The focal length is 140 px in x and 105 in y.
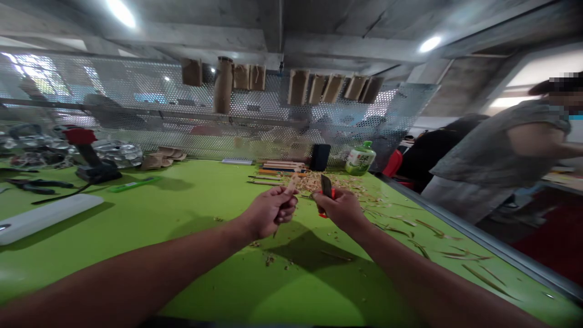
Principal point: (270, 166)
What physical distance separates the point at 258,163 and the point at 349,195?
509 millimetres

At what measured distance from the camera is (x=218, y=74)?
0.508 m

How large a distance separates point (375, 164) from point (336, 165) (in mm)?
191

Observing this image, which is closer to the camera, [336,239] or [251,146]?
[336,239]

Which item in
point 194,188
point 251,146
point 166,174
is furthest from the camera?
point 251,146

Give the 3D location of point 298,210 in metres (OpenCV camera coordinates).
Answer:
(0.079, 0.164, 0.409)

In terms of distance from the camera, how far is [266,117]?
162.09 inches

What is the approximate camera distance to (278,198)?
0.881 ft

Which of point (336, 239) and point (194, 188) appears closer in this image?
point (336, 239)

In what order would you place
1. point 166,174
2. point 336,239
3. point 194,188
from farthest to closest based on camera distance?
point 166,174
point 194,188
point 336,239

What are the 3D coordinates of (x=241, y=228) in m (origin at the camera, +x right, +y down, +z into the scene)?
(-0.047, 0.132, 0.231)

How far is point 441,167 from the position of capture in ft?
2.974

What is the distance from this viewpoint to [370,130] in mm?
660

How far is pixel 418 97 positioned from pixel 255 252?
34.71 inches

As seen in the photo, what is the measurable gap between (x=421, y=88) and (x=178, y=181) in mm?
1013

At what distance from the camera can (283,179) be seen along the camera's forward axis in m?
0.587

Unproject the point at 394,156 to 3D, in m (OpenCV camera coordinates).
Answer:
(1.201, -0.126, 1.402)

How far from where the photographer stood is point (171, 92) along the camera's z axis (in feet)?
21.967

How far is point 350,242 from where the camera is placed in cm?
31.3

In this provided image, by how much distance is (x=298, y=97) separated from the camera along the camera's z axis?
0.560m

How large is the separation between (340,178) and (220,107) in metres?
0.627

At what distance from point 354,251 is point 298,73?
71.1 cm

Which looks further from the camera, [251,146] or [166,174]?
[251,146]
